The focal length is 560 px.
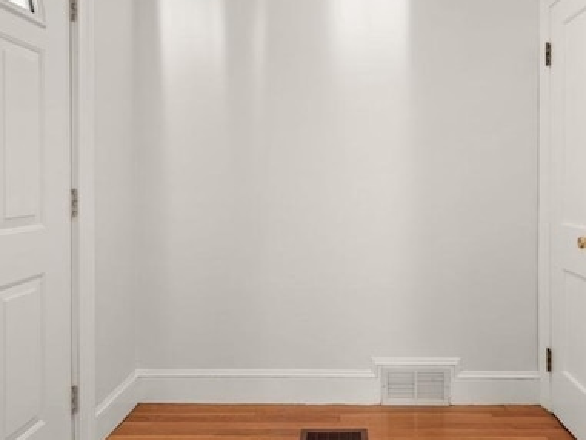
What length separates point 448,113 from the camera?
9.45ft

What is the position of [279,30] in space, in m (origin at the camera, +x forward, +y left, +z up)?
(2.94, 0.07, 1.01)

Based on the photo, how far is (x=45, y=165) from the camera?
225 cm

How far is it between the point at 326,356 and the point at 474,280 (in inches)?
34.6

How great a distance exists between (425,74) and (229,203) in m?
1.24

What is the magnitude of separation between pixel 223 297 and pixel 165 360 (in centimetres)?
45

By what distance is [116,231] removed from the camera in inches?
111

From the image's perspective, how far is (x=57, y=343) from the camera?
7.83 feet

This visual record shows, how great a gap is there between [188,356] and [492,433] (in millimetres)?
1590

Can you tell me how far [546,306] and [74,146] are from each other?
2.35 m

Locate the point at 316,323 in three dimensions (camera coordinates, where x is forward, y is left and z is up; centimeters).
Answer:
(304, -13, -55)

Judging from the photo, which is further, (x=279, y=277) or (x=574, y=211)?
(x=279, y=277)

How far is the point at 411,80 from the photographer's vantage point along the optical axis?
289 centimetres

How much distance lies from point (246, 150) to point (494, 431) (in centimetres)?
185

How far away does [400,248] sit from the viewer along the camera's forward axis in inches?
117

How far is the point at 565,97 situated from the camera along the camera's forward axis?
252 cm

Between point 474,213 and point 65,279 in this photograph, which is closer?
point 65,279

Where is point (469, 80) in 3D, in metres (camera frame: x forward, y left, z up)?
(2.85, -0.93, 0.74)

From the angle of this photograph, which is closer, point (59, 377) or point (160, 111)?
point (59, 377)

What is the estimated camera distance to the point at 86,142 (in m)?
2.49

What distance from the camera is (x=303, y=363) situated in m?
3.06
